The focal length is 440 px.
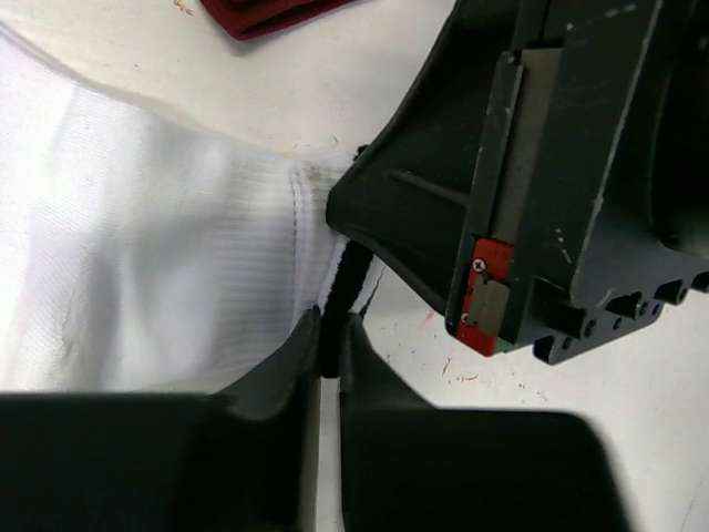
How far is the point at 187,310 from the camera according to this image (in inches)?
5.44

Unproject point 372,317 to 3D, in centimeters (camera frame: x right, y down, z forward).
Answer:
(0.8, 2.0, 18.1)

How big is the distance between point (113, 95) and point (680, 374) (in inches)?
15.44

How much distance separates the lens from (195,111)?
0.14 metres

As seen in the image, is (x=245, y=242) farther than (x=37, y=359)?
Yes

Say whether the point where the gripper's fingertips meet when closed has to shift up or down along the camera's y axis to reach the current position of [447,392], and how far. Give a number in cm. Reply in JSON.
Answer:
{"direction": "down", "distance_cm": 4.1}

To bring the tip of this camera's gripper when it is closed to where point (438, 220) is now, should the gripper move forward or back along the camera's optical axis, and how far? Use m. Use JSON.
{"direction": "back", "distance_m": 0.040}

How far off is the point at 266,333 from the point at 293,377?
6.7 centimetres

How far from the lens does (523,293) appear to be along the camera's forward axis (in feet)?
0.22

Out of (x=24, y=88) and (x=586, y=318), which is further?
(x=24, y=88)

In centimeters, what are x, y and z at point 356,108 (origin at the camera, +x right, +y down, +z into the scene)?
(0.1, -6.3, 16.9)

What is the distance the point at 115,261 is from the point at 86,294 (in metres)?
0.01

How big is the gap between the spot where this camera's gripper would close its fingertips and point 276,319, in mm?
21

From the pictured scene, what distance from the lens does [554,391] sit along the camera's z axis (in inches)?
9.68

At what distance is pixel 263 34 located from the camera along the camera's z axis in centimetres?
14.3

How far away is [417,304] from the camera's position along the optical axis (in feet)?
0.63

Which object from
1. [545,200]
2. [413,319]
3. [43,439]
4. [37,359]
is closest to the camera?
[43,439]

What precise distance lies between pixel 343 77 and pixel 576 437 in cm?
16.0

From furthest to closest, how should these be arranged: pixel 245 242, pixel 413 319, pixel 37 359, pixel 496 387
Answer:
pixel 496 387 > pixel 413 319 > pixel 245 242 > pixel 37 359

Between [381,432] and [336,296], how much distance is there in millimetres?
118

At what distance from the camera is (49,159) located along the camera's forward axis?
120mm

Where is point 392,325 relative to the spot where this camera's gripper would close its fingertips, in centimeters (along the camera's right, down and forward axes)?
(2.3, 0.6, 3.7)

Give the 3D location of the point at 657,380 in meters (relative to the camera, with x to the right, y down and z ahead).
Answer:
(0.216, 0.079, 0.303)

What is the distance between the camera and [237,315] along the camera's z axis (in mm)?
145

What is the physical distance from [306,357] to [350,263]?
0.06 metres

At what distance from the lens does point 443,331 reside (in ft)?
0.66
